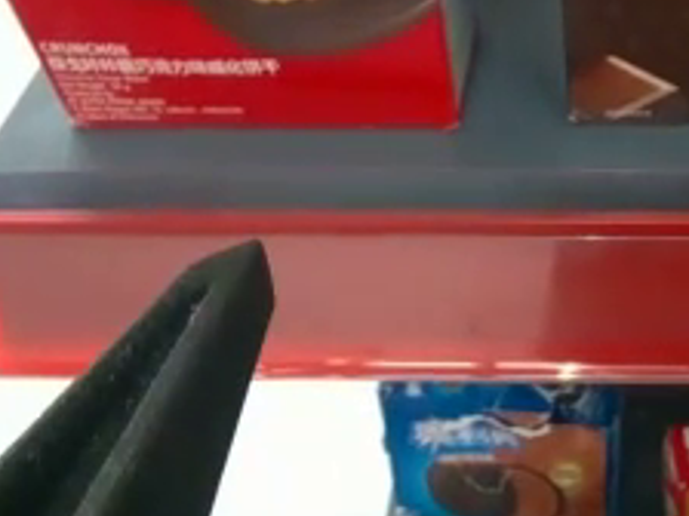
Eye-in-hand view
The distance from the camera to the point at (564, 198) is 0.23 meters.
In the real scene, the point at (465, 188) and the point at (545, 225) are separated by 0.02 meters, point to point.
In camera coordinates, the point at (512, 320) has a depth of 0.24 meters.
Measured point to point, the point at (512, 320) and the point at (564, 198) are 0.03 meters apart.
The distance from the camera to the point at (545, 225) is 0.22 meters.
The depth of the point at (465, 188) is 0.23 meters.
